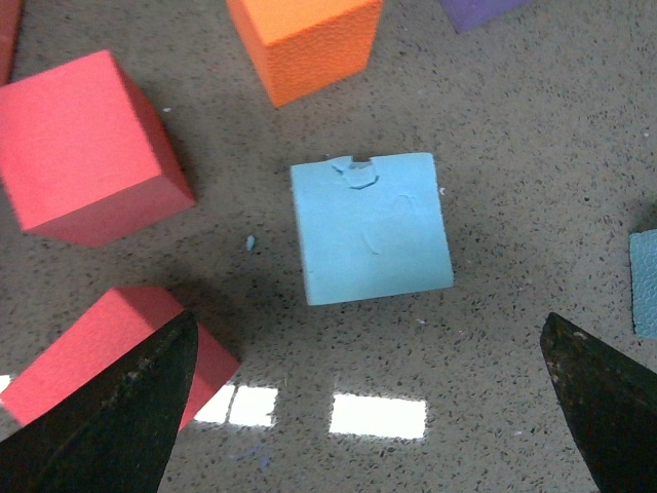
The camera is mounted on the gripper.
* **the surface at (210, 182) depth value:** 22.6 cm
* **greater camera distance (the surface at (566, 336), the surface at (356, 17)):** The surface at (356, 17)
* **the surface at (174, 382) vs the surface at (450, 373) closest:** The surface at (174, 382)
* **camera depth of the surface at (623, 111):** 25.5 cm
